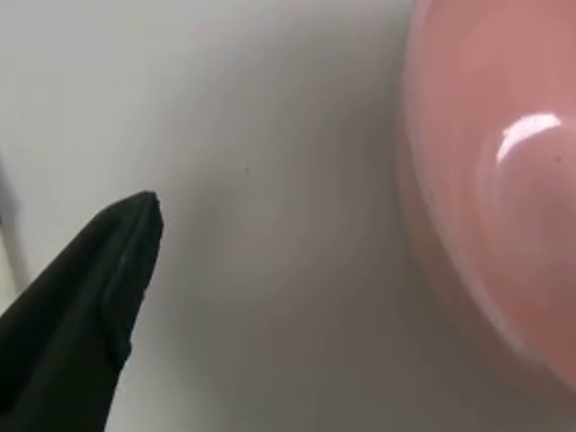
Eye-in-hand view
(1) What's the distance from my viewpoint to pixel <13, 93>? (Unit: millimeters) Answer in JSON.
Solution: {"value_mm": 207}
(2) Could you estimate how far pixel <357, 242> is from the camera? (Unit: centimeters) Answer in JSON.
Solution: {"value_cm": 20.0}
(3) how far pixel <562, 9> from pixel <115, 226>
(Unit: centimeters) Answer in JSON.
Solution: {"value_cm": 14.3}
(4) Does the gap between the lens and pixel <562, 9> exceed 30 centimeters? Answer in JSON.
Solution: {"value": false}
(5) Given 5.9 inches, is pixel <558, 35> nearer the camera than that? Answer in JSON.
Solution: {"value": false}
